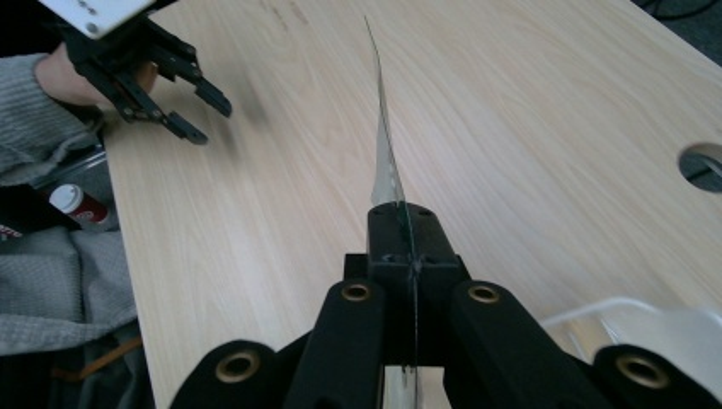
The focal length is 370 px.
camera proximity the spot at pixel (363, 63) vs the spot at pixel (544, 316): The spot at pixel (544, 316)
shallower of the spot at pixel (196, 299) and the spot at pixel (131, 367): The spot at pixel (196, 299)
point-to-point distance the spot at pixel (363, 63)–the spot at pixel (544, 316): 316 mm
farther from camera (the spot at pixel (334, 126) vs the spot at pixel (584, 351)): The spot at pixel (334, 126)
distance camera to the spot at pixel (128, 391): 407 mm
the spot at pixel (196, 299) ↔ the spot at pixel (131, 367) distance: 147 mm
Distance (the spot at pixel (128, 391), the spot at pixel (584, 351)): 455 mm
